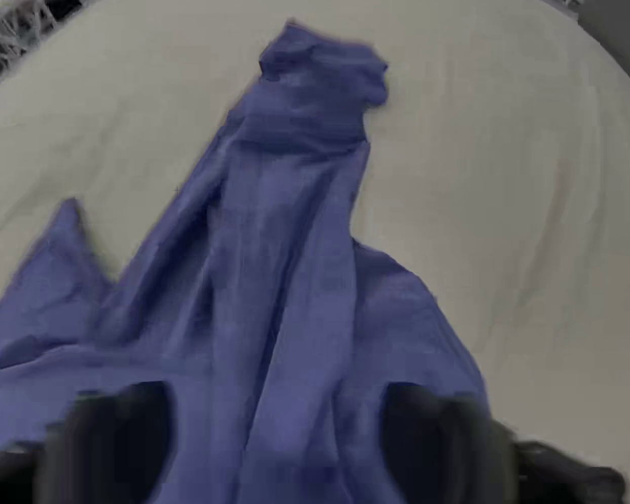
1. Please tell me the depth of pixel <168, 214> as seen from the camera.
That's 17.8 cm.
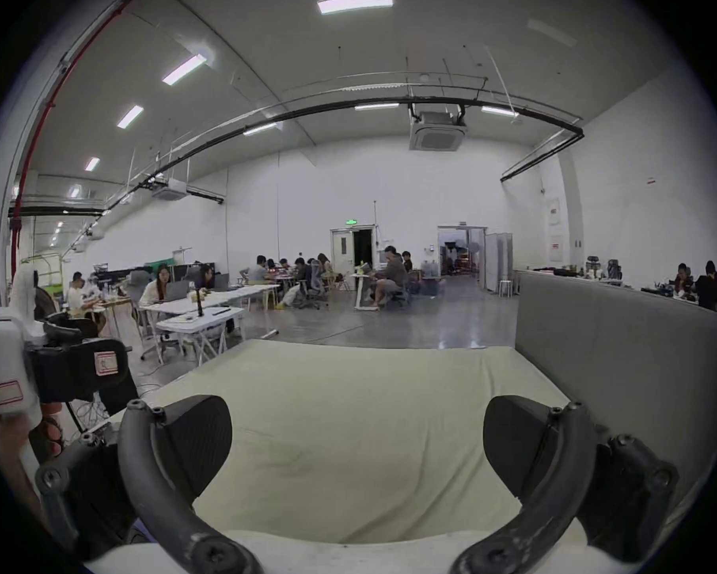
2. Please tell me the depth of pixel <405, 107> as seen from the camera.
That's 482.5 cm.
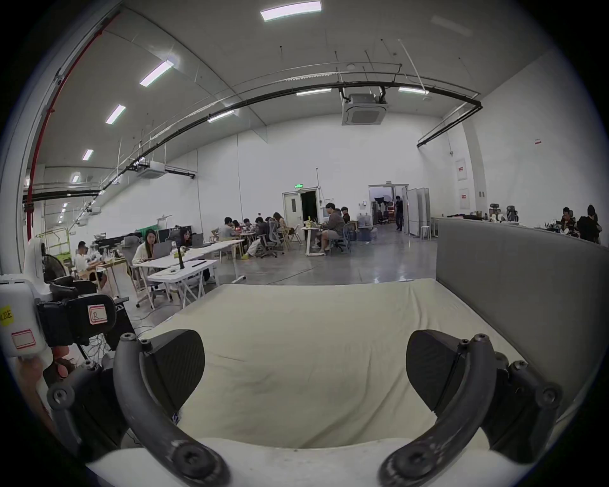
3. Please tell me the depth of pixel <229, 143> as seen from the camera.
That's 726.1 cm.
